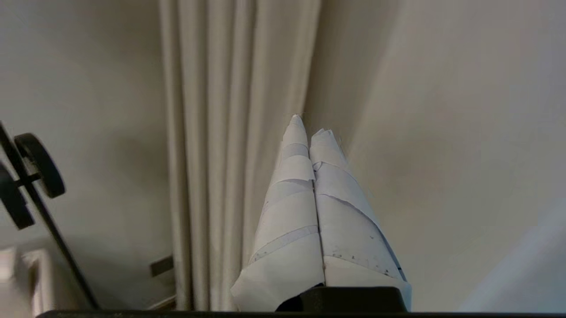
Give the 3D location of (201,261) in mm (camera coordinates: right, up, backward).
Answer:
(-263, -315, -916)

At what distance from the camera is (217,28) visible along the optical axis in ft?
1.53

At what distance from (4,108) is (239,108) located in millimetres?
539

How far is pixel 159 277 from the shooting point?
119.9 centimetres

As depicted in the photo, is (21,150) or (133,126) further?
(133,126)

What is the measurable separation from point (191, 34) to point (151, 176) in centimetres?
54.0

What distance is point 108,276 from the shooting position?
104.3cm

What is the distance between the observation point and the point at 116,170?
0.84 m

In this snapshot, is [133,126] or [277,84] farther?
[133,126]

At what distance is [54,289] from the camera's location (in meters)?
0.77

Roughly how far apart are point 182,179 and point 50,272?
0.47 metres

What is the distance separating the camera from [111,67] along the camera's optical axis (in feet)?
2.26

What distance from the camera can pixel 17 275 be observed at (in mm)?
705

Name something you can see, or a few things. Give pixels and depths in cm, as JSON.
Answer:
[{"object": "heavy beige drape", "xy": [234, 88], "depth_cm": 49.9}]

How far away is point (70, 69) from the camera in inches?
25.45

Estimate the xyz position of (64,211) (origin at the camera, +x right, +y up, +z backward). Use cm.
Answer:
(-62.8, -14.1, -81.6)

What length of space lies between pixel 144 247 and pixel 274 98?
87.7cm
